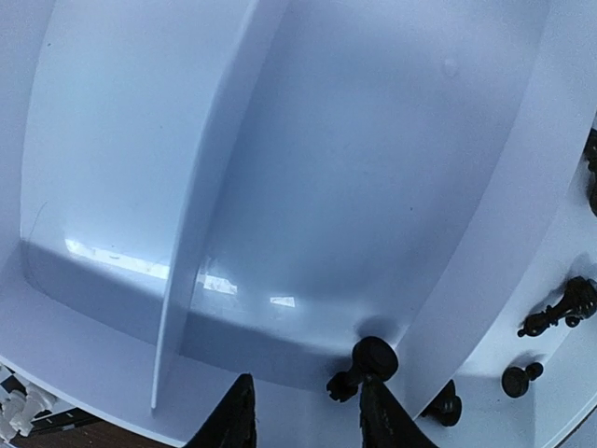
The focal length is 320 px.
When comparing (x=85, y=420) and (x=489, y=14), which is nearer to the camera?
(x=489, y=14)

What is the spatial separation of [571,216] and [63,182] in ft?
0.62

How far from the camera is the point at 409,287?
0.10 meters

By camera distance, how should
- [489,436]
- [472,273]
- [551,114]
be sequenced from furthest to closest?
[489,436], [472,273], [551,114]

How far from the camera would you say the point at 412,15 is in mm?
72

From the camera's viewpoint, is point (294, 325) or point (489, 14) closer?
point (489, 14)

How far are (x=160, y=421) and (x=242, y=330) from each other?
43 millimetres

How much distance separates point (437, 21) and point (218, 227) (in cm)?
9.0

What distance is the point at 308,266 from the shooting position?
0.10 metres

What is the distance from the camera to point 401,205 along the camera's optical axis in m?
0.09

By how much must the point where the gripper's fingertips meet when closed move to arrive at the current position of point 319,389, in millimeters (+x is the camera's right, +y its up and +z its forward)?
(5, -15, 26)

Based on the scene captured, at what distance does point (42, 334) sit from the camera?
85 millimetres

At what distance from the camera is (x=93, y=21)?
6.9cm

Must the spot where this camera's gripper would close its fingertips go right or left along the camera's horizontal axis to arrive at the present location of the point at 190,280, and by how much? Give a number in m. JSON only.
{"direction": "left", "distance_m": 0.038}

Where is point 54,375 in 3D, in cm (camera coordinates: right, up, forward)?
(-8.3, -5.1, 7.4)

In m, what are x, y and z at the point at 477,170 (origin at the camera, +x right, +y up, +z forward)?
(0.055, 0.016, 0.089)

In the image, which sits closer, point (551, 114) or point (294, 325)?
point (551, 114)

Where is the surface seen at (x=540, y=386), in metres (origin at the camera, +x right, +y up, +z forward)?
(0.128, -0.089, 0.121)

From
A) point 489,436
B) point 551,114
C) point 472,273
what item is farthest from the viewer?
point 489,436

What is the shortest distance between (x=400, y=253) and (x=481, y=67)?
0.06m

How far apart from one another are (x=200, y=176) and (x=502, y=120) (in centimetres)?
9.4

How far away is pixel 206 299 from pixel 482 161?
101 millimetres

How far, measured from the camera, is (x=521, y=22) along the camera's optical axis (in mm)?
71

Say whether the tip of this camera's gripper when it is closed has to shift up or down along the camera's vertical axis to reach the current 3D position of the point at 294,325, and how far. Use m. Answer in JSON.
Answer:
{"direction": "up", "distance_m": 0.019}

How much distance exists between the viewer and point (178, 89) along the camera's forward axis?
0.260 feet

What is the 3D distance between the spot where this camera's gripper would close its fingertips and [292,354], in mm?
20

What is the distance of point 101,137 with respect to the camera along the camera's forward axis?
0.08 meters
